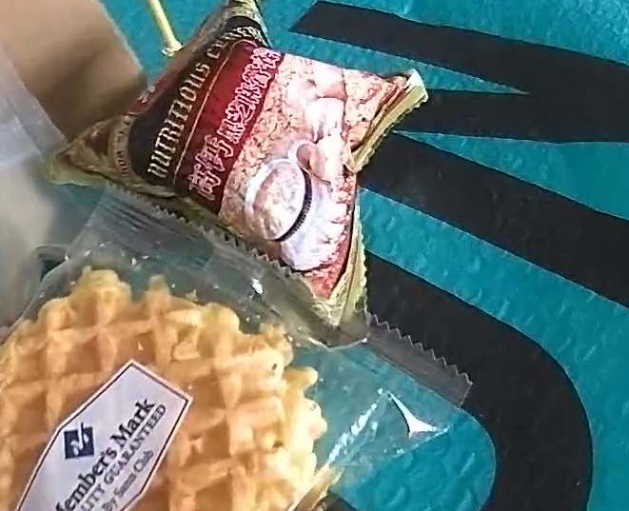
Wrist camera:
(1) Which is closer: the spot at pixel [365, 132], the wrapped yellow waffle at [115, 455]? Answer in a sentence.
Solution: I'd say the wrapped yellow waffle at [115, 455].
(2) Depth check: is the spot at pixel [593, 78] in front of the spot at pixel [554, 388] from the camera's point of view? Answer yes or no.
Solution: no
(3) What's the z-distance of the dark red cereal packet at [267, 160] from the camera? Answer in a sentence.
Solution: It's 130 mm away.
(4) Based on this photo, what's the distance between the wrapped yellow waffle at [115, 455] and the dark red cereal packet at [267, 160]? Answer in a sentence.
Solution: The distance is about 71 mm.
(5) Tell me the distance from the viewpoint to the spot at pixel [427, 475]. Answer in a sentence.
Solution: It's 124 mm away.
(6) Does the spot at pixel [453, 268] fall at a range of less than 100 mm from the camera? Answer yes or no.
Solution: no
